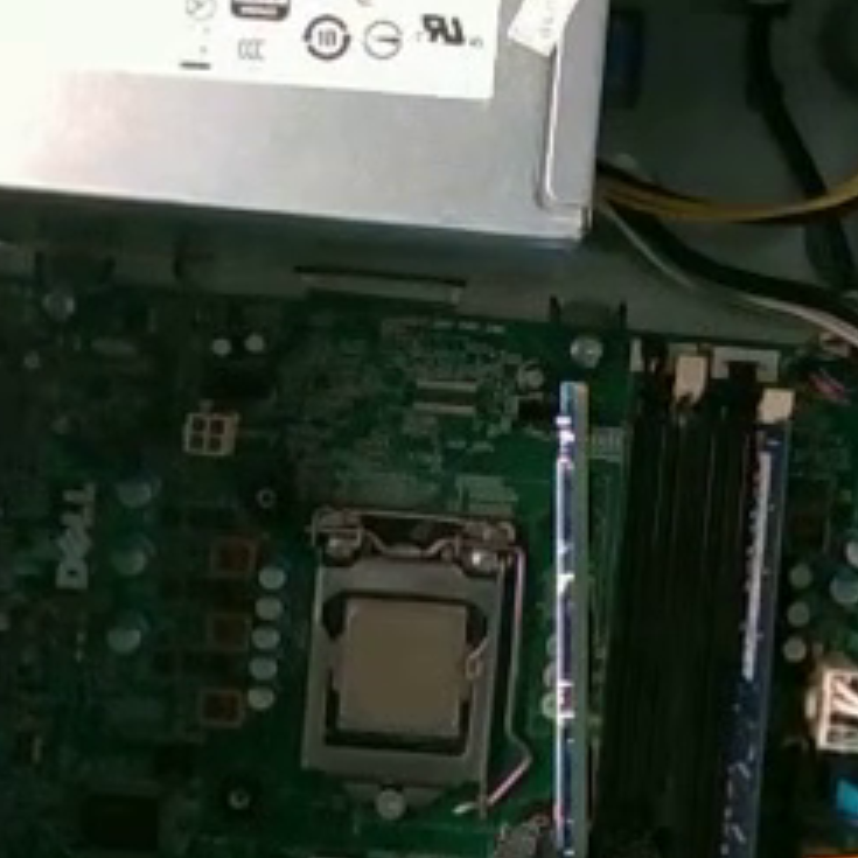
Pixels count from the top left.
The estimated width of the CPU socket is 46 millimeters.
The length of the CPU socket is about 66 millimeters.
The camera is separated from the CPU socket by 340 millimeters.
